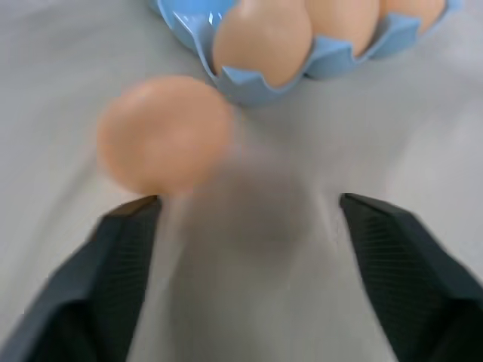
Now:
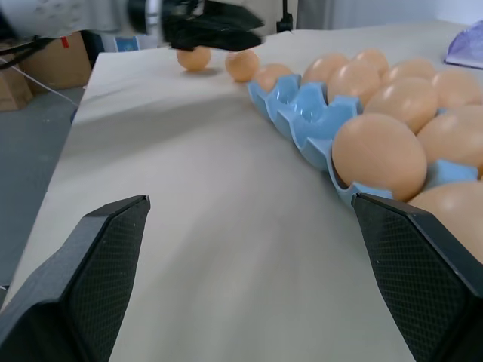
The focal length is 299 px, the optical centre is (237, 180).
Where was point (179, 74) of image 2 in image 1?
out of view
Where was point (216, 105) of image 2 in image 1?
out of view
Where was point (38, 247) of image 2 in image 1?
out of view
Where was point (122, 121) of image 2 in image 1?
out of view
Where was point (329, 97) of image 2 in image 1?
out of view
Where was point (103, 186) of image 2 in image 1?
out of view
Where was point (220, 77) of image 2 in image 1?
out of view
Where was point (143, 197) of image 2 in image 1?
on the gripper
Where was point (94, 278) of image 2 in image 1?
on the gripper
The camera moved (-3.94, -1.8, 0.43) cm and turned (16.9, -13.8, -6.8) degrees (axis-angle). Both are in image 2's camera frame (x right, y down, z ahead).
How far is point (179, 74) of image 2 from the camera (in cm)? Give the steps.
In image 1: out of view, so can't triangulate
Depth ≈ 43.0 cm
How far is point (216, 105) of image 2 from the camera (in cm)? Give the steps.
In image 1: out of view, so can't triangulate
Depth ≈ 32.5 cm
